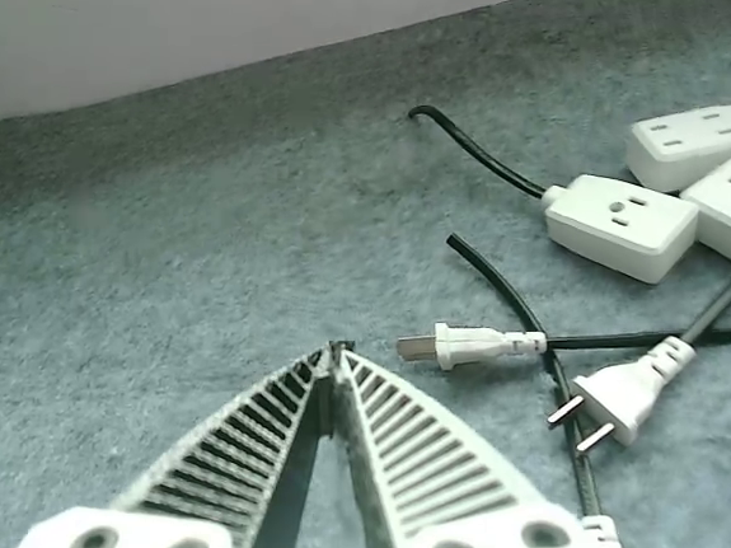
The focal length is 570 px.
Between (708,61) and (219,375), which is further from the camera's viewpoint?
(708,61)

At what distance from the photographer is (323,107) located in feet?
1.24

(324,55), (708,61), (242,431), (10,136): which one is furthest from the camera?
(10,136)

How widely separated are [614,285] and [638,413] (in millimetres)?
60

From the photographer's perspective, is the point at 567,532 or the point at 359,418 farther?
the point at 359,418

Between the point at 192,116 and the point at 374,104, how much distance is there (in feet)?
0.49

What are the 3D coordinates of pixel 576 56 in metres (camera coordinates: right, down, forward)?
(0.121, -0.125, 0.333)

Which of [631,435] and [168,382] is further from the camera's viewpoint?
[168,382]

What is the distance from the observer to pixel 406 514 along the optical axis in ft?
0.25

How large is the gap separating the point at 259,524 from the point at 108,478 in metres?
0.19

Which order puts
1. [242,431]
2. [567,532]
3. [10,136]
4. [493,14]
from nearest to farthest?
[567,532] → [242,431] → [493,14] → [10,136]

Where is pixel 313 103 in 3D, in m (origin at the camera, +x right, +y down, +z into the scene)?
(-0.035, -0.115, 0.385)

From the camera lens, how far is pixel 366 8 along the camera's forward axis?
1.364 ft

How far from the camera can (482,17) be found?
0.40m

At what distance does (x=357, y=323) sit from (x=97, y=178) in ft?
0.86

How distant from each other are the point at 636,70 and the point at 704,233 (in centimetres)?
13.0

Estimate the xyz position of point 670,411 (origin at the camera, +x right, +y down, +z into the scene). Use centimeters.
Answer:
(9.7, 4.4, 18.7)

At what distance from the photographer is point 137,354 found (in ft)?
0.91

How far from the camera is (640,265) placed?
0.21 m

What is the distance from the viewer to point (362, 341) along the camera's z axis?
0.24m

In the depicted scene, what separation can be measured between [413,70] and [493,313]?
0.684 ft

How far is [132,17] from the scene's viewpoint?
1.430 ft

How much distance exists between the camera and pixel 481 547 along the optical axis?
0.07 meters
